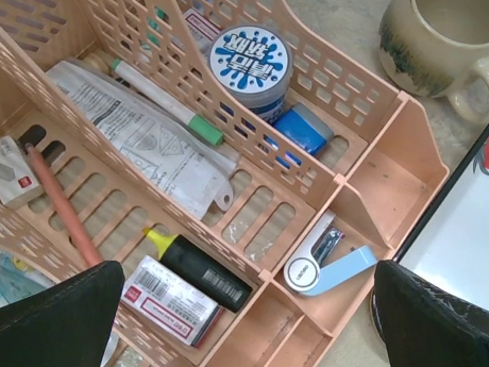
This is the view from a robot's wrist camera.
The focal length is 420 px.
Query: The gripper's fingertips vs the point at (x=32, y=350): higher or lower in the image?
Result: The gripper's fingertips are higher in the image.
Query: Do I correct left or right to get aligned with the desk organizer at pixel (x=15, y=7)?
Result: Left, that's it.
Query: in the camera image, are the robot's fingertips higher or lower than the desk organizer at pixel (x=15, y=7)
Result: In the camera image, the robot's fingertips appear lower than the desk organizer at pixel (x=15, y=7).
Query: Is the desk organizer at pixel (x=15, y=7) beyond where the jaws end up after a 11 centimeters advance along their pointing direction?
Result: Yes
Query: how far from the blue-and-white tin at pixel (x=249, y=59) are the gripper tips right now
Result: 0.21 meters from the fingertips.
